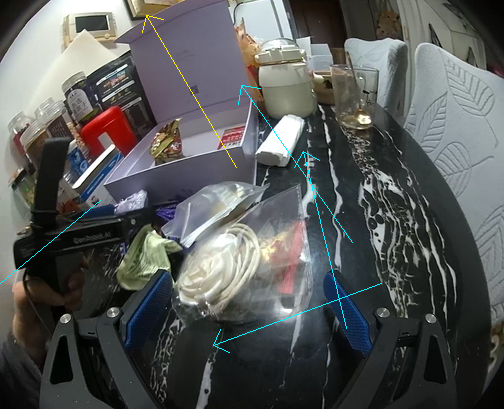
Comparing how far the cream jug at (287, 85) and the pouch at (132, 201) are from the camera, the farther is the cream jug.
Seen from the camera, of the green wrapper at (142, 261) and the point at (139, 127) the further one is the point at (139, 127).
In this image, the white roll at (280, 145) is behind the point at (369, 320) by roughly 18 cm.
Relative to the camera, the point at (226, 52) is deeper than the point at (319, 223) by 9 cm.
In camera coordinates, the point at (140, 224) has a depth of 17 cm.
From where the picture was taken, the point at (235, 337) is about 12 cm away.
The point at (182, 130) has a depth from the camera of 39 cm.
